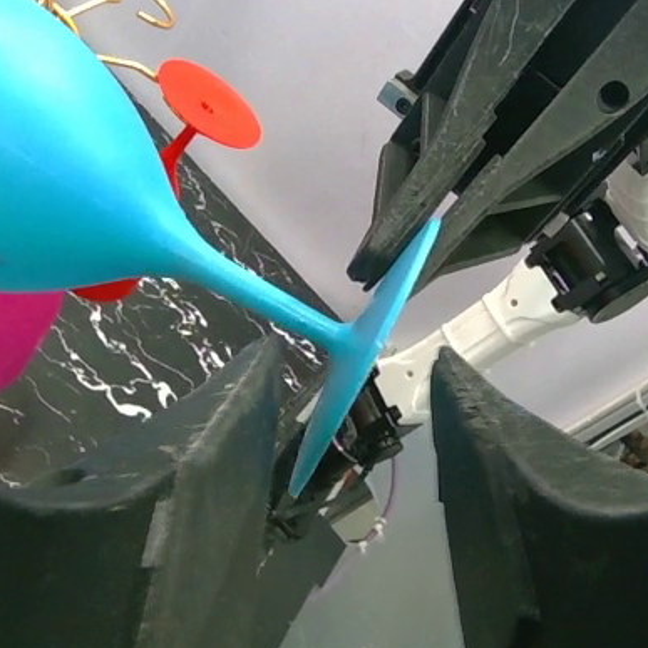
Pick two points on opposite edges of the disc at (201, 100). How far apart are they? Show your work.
Actual span ≈ 7.4 cm
Edges: (157, 71), (259, 138)
Span in the image = √((259 − 157)² + (138 − 71)²) = 122 px
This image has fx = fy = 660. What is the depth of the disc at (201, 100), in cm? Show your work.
Distance from the camera = focal length × actual span ÷ span in the image = 660 × 7.4 ÷ 122 = 40.0 cm
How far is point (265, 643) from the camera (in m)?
0.55
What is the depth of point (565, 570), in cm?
5.0
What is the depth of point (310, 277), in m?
0.95
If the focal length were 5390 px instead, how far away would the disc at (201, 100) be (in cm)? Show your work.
Distance from the camera = focal length × actual span ÷ span in the image = 5390 × 7.4 ÷ 122 = 326.9 cm
